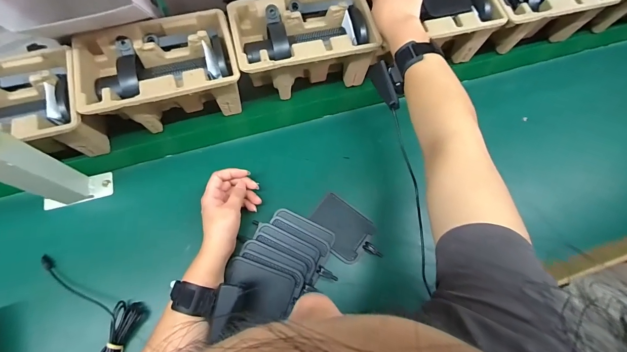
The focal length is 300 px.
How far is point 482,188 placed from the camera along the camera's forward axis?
1.040ft

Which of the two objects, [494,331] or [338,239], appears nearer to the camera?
[494,331]

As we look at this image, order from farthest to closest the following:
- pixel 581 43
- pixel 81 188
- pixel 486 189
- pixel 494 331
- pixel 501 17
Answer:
1. pixel 581 43
2. pixel 501 17
3. pixel 81 188
4. pixel 486 189
5. pixel 494 331

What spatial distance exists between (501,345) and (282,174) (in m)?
0.36

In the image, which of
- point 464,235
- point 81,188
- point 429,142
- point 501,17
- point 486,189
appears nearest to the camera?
point 464,235

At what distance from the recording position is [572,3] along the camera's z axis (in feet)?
1.74

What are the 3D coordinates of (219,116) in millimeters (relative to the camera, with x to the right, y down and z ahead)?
(-172, -110, 554)

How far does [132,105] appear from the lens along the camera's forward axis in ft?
1.42

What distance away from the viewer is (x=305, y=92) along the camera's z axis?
0.57 meters

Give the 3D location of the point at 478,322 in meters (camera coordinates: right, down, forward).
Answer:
(0.118, 0.105, 0.218)

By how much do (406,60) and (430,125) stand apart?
103 mm

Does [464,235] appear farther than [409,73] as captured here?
No

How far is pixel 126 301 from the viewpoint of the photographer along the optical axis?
429 millimetres

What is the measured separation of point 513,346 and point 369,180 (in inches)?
13.14

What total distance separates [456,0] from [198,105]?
1.575 ft

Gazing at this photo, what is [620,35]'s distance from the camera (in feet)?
2.25

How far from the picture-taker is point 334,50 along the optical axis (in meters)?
0.47

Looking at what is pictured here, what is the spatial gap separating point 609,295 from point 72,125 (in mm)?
973

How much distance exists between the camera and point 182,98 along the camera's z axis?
0.51m

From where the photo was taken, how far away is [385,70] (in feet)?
1.45

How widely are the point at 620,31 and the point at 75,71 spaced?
1.07 meters

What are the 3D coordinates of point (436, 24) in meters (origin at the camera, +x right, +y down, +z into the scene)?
(0.205, -0.253, 0.503)

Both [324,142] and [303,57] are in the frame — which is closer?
[303,57]
